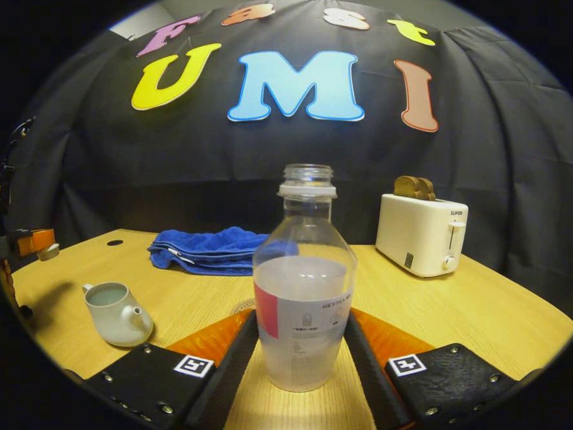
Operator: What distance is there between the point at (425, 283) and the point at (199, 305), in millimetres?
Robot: About 372 millimetres, straight-line.
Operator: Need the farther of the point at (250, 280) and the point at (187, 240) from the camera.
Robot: The point at (187, 240), it's more distant.
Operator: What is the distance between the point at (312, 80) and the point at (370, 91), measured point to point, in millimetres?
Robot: 163 millimetres or so.
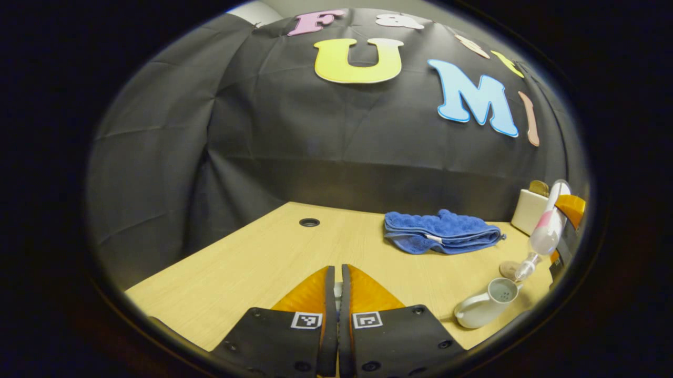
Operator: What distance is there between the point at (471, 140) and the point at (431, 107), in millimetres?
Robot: About 185 millimetres, straight-line.
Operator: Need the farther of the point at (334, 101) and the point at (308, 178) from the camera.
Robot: The point at (308, 178), it's more distant.
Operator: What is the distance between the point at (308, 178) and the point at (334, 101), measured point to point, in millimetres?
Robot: 316 millimetres or so.
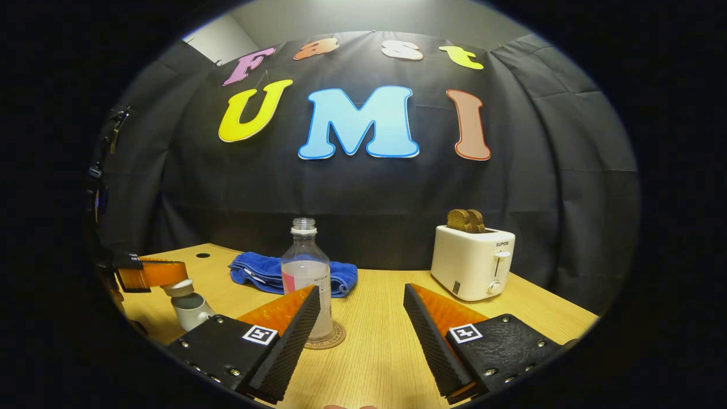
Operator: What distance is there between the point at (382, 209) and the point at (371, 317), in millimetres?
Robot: About 322 millimetres, straight-line.
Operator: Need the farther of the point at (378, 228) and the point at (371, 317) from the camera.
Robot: The point at (378, 228), it's more distant.
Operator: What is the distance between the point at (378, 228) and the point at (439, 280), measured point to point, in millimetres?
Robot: 231 millimetres or so.
